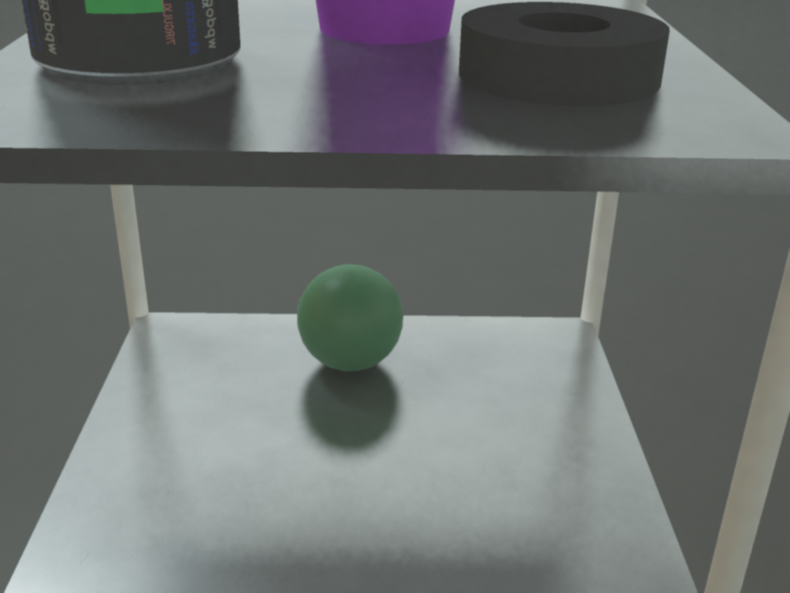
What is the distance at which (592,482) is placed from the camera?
16.57 inches

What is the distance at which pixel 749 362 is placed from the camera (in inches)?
34.73

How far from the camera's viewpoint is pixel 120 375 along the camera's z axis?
1.608 feet

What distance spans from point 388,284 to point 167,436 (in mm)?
135

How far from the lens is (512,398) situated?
1.570 ft

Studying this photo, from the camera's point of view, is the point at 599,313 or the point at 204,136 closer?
the point at 204,136

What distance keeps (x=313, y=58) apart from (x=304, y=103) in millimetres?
57

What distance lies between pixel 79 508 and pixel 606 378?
0.273 meters

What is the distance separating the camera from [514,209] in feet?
3.928

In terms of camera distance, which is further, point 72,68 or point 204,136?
point 72,68

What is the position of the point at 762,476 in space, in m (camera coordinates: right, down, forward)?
(0.122, 0.060, 0.305)

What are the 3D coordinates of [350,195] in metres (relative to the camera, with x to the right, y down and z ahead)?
(-0.059, -0.134, 1.228)

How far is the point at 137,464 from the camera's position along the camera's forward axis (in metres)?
0.426

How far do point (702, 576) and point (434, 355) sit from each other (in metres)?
0.279

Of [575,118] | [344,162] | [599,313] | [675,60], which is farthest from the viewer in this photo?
[599,313]

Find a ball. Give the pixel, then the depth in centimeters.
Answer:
(349,317), 46.3 centimeters

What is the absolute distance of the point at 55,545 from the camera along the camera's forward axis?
1.245 feet

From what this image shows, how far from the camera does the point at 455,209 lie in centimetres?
119.4
